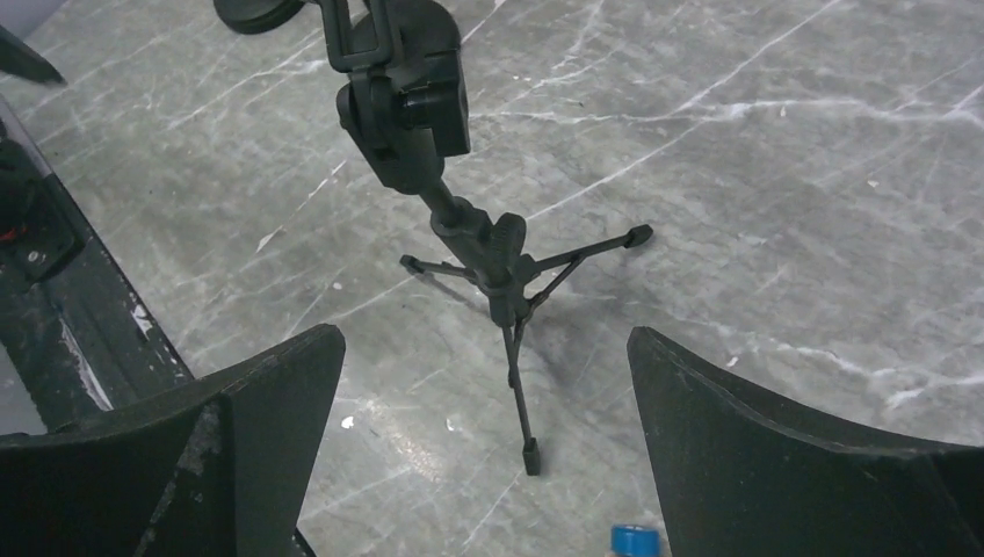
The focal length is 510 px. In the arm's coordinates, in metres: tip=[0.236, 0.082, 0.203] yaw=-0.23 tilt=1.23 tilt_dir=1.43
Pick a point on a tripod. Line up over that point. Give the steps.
Tripod: pixel (400, 101)
Going straight down, the gripper lands at: (563, 406)
Error right in the image ≈ -0.014 m
Error up in the image ≈ 0.059 m
Image right, in the arm's axes = (cos(yaw), sin(yaw)) = (cos(-0.23), sin(-0.23)) = (0.974, -0.228)
Image up, in the arm's axes = (-sin(yaw), cos(yaw)) = (0.228, 0.974)
Move = error right × image right + error up × image up = -0.014 × (0.974, -0.228) + 0.059 × (0.228, 0.974) = (0.000, 0.061) m
New position = tip + move = (0.236, 0.082) + (0.000, 0.061) = (0.236, 0.143) m
Length of the move = √(0.000² + 0.061²) = 0.061 m
Lined up before moving (within 0.02 m)? 0.061 ≥ 0.02, so no
